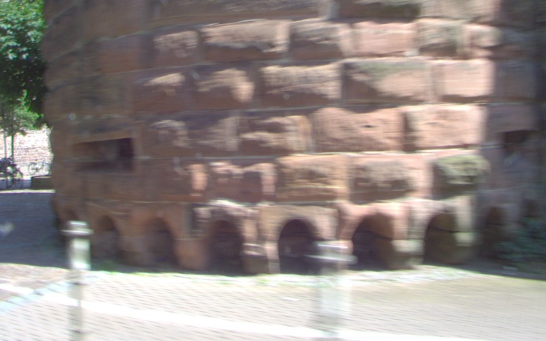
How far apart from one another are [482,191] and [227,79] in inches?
109

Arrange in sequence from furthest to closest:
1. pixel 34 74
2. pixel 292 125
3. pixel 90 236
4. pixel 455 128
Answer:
1. pixel 34 74
2. pixel 90 236
3. pixel 455 128
4. pixel 292 125

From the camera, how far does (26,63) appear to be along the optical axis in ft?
49.2

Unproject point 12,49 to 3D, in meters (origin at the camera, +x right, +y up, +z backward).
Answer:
(-8.26, 3.69, -14.84)

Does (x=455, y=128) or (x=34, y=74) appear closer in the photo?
(x=455, y=128)

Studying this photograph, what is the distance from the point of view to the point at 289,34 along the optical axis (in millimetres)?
4507

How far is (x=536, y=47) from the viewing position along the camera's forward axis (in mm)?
5521

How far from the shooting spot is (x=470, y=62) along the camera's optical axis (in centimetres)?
487

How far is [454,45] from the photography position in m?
4.78

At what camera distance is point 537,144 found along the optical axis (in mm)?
5955

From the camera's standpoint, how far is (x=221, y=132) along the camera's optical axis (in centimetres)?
462

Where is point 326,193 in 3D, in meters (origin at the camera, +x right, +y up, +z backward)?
(0.50, -0.21, -4.55)

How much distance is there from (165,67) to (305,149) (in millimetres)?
1597

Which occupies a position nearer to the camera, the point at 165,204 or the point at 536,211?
the point at 165,204

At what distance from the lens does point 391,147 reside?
15.4 ft

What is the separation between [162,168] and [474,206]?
3162 mm

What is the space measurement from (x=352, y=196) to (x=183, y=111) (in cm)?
181

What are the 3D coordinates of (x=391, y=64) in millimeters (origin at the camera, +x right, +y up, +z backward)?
(1101, 949, -4571)

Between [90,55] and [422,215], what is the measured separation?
12.7ft

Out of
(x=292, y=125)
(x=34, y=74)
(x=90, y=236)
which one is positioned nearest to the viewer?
(x=292, y=125)

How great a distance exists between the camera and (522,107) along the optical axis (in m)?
5.41

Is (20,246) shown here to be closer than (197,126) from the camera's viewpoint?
No

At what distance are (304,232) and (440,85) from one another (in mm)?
1917
